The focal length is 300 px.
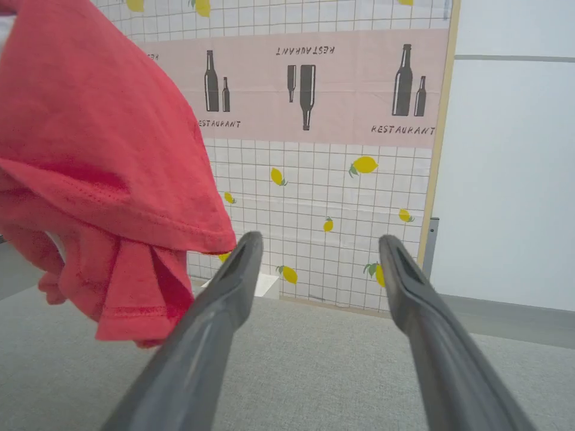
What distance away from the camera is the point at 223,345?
0.249ft

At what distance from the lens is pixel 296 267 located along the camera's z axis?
101.0 cm

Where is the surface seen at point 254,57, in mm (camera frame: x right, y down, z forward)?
(-96, -477, 890)

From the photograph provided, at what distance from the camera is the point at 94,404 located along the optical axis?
30.3 cm

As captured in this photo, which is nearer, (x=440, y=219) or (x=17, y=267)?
(x=440, y=219)

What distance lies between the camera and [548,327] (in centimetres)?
91.9

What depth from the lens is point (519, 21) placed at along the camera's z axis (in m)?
0.74

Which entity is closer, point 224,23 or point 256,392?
point 256,392

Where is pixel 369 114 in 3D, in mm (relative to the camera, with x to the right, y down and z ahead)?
(235, -288, 819)

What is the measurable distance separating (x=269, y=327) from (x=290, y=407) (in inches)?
5.42

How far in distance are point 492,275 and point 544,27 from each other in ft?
2.46

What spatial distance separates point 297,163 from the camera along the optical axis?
92.1cm

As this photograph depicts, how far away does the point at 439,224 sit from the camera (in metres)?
0.96

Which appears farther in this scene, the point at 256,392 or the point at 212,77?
the point at 212,77

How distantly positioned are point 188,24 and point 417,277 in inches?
43.44

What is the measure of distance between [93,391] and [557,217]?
1166mm

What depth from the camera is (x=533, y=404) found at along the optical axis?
288 mm

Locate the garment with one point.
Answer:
(88, 149)
